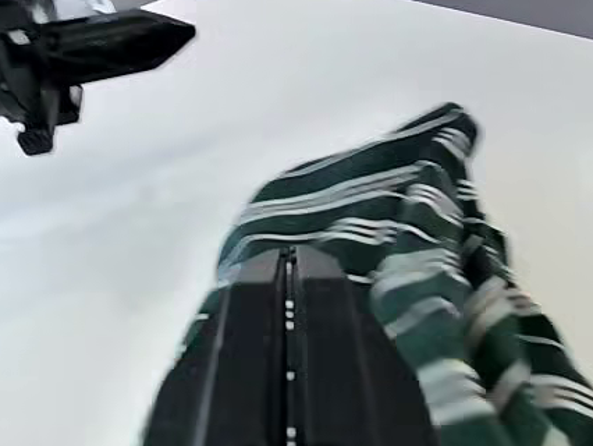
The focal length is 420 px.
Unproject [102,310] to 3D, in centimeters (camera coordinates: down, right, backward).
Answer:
(4.9, -11.0, -24.5)

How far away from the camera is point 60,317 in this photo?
248 millimetres

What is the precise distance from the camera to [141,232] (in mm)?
285

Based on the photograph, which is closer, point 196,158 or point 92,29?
point 92,29

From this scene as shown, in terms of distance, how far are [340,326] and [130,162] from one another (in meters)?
0.325

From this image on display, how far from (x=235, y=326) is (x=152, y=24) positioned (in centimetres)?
24.5

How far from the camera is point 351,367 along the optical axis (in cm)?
6.1

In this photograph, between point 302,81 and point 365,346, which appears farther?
point 302,81

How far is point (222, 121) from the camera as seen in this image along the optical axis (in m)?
0.374

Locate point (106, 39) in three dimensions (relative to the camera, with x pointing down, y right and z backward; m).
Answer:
(-0.109, -0.113, -0.251)

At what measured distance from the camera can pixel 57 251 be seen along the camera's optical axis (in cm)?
28.6

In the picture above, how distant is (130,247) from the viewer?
27.7cm

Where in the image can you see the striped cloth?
[419,223]

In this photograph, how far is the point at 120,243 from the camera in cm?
28.1

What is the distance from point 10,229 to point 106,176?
75 millimetres

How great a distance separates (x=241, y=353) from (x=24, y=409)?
205 mm

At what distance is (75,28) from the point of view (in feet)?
0.807
